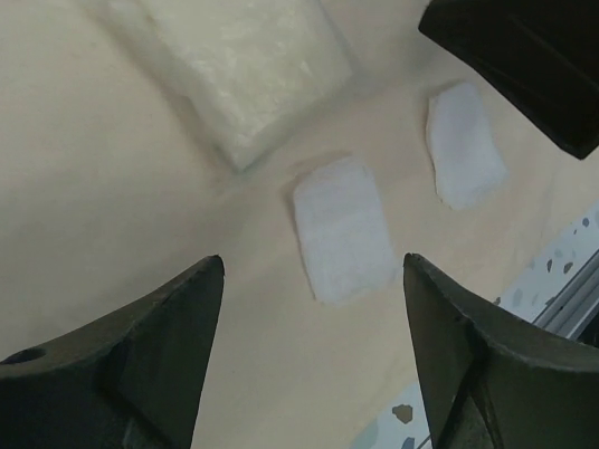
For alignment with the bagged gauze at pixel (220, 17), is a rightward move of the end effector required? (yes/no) no
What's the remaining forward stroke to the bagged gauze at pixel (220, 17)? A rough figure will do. It's 0.09 m.
